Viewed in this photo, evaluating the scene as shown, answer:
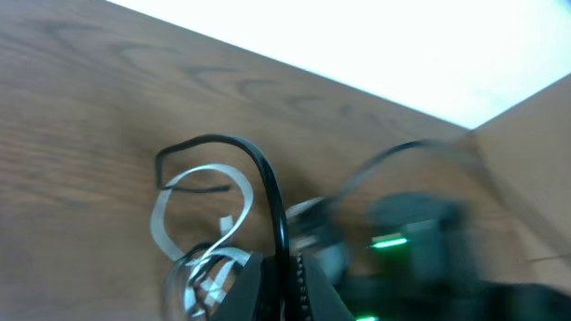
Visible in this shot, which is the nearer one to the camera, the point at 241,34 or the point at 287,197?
the point at 287,197

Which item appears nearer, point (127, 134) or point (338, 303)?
point (338, 303)

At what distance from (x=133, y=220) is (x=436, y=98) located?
0.782 meters

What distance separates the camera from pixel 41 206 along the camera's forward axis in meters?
0.321

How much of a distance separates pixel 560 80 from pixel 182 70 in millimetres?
946

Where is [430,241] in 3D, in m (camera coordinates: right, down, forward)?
(0.096, 0.054, 0.201)

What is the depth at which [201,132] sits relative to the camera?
0.466 m

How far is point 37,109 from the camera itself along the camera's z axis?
0.363 m

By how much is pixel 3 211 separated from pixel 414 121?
82.8 centimetres

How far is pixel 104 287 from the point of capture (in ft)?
1.040

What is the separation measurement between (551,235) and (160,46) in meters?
1.000

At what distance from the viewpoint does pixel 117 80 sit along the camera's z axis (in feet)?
1.422

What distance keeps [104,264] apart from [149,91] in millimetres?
250

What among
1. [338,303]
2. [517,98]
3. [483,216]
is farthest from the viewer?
[517,98]

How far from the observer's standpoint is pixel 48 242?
0.310m

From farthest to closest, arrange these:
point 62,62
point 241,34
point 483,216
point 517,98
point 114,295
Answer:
point 517,98
point 483,216
point 241,34
point 62,62
point 114,295

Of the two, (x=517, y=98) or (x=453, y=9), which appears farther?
(x=517, y=98)

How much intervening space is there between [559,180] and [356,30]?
0.659 meters

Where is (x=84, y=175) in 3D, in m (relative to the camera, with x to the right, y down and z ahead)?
(-0.239, 0.018, 0.355)

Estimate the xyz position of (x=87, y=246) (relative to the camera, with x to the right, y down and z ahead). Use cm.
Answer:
(-21.6, 9.4, 32.5)

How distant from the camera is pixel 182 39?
1.746 feet

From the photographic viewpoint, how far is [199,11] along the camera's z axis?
1.723 ft

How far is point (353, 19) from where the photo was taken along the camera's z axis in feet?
1.875
